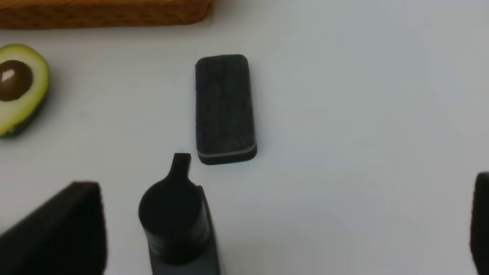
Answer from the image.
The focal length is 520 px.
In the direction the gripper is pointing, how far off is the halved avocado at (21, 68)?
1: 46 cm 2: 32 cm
2
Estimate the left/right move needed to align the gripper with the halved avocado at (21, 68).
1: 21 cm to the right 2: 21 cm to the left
2
